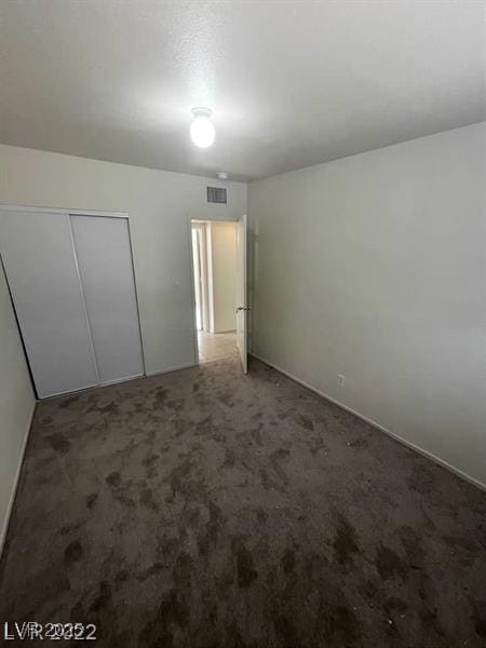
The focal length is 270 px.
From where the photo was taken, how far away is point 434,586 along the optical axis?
1404 mm

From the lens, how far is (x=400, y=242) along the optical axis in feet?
7.13

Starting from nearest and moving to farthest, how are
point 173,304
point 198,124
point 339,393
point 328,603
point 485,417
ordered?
point 328,603, point 198,124, point 485,417, point 339,393, point 173,304

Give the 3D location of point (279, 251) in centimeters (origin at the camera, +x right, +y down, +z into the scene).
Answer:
(45, -92, 342)

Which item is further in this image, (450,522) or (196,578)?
(450,522)

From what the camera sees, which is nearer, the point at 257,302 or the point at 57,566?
the point at 57,566

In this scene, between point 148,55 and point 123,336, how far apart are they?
2.80 meters

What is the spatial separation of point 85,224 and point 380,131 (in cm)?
281

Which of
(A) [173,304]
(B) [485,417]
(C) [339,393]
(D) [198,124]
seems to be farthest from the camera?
(A) [173,304]

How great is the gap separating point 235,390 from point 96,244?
89.6 inches

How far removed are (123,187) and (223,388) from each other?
2525mm

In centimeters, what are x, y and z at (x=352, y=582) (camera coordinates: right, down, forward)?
(57, 135, 142)

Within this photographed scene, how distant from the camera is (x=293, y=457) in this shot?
2250mm

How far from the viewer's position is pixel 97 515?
1.76m

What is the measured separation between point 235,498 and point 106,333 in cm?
237

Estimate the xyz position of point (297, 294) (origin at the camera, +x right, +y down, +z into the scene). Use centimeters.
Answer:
(66, -36, 327)

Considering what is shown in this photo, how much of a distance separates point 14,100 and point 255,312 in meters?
3.16

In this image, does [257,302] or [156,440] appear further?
[257,302]

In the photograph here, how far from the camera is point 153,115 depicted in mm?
1685

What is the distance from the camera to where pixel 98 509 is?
181 centimetres

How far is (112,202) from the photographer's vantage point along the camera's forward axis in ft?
9.59

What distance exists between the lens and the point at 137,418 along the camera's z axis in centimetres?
275

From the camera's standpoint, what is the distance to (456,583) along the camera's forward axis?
142cm
